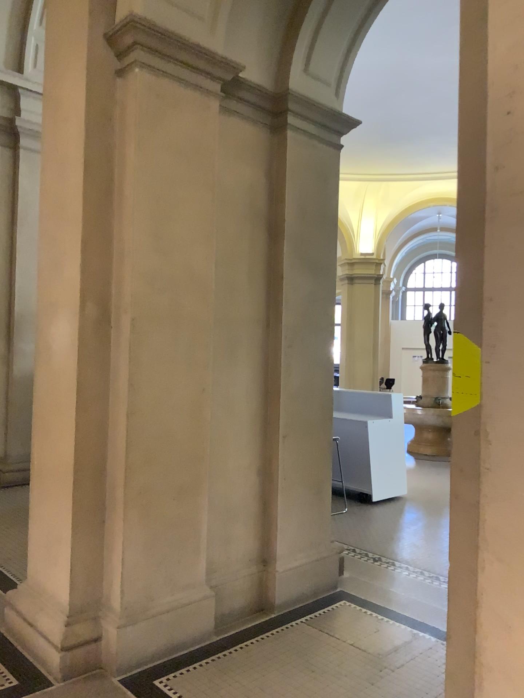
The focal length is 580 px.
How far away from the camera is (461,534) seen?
1433mm

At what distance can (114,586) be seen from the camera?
2.90m

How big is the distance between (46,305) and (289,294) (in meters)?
1.49

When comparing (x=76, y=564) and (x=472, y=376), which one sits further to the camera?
(x=76, y=564)

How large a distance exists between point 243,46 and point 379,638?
3523mm

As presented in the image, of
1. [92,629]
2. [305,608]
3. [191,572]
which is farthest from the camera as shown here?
[305,608]

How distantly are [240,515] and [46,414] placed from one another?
1310 mm

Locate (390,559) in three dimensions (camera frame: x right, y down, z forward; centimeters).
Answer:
(99, 167, 447)

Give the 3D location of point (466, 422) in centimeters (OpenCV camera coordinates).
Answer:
(52, 21, 148)

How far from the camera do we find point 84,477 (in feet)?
9.79

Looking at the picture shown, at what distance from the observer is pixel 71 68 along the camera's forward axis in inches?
122

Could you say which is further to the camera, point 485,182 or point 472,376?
point 472,376

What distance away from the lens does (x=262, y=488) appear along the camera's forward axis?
12.0 ft

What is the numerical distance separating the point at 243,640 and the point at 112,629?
2.52 ft

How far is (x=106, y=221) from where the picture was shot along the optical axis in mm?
2992

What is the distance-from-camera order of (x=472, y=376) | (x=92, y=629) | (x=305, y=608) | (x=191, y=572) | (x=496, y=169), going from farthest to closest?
(x=305, y=608), (x=191, y=572), (x=92, y=629), (x=472, y=376), (x=496, y=169)

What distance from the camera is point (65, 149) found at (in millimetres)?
3105

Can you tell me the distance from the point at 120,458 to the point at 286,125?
2.30 m

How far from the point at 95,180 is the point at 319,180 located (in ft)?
4.97

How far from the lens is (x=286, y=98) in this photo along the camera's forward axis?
3.70 m

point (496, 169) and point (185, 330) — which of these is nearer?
point (496, 169)

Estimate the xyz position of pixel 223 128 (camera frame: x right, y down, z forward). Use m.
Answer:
(-0.22, -1.26, 3.43)

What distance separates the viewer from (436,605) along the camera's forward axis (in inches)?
144
